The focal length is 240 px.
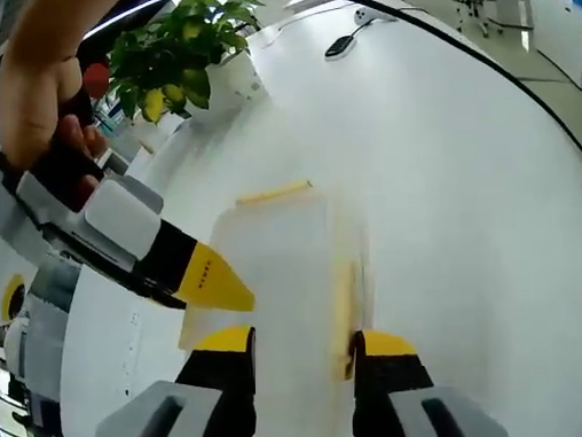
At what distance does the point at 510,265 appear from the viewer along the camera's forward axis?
0.127 m

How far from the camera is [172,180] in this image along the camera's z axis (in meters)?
0.479

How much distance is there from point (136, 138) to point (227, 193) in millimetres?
527

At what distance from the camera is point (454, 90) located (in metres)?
0.240

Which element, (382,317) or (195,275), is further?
(382,317)

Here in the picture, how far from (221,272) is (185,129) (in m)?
0.681

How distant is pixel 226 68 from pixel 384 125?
0.335m

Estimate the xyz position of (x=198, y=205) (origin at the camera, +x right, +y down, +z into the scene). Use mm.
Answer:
(-147, -20, 366)

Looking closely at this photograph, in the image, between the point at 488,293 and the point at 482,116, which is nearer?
the point at 488,293

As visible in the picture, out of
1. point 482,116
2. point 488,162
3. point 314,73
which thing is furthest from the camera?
point 314,73

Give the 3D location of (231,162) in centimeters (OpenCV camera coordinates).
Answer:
(-9.8, -9.2, 38.4)

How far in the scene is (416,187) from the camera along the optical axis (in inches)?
8.05

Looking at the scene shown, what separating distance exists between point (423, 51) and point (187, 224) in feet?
1.701

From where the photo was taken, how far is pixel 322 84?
392mm

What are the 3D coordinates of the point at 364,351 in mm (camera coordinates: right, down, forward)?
(28, 51, 80)

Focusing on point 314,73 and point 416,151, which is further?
point 314,73

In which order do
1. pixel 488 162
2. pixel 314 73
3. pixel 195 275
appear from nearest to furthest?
pixel 195 275
pixel 488 162
pixel 314 73

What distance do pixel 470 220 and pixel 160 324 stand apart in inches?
14.75

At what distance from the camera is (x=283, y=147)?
0.336m

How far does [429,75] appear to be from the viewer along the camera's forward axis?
0.278 metres

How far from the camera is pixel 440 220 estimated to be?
177 mm

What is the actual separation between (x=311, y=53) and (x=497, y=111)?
49.4cm

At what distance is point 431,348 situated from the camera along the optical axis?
0.133 metres
